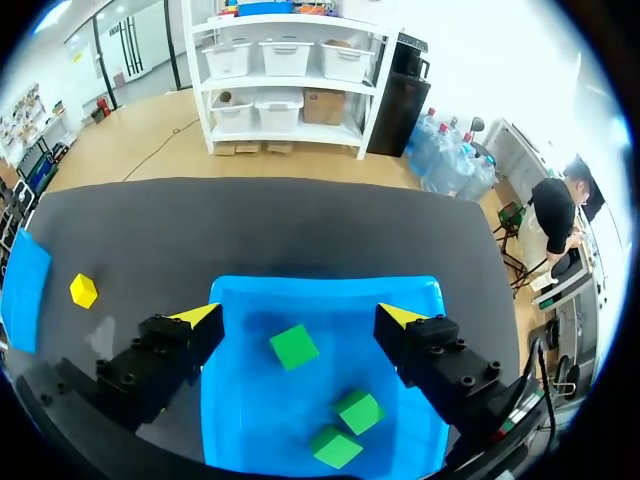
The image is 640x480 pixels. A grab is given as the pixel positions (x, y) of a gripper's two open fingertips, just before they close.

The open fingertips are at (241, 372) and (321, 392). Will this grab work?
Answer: No

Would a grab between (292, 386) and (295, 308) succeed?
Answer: No

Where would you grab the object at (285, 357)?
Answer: [[267, 360], [318, 333]]

